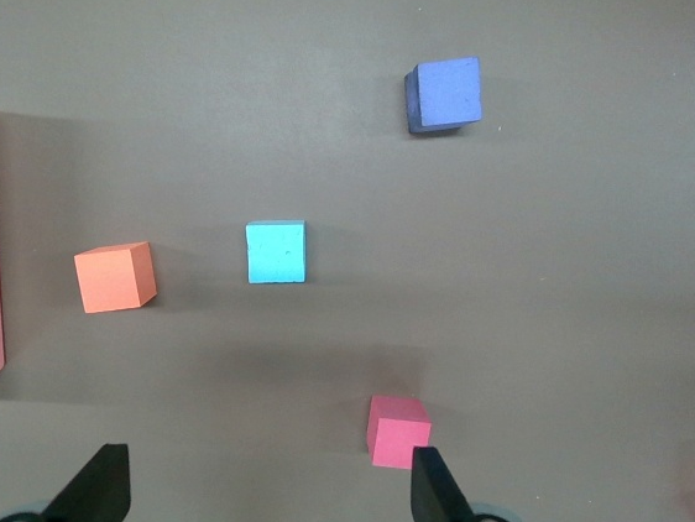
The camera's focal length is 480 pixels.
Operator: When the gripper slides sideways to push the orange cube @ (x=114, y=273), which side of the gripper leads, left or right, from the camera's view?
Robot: left
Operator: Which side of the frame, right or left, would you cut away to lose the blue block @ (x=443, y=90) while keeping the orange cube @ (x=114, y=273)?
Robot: right
